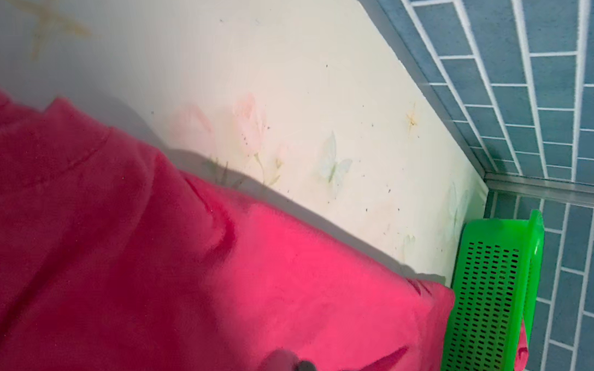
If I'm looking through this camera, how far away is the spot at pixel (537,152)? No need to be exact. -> Maybe 59 cm.
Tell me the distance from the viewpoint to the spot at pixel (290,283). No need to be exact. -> It's about 23 cm away.
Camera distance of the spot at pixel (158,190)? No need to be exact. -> Around 14 cm.
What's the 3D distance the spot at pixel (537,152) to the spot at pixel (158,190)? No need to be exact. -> Roughly 63 cm.
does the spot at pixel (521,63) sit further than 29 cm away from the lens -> Yes.
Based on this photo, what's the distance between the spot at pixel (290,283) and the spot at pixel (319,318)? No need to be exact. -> That's roughly 5 cm.
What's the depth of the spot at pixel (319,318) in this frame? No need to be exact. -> It's 27 cm away.
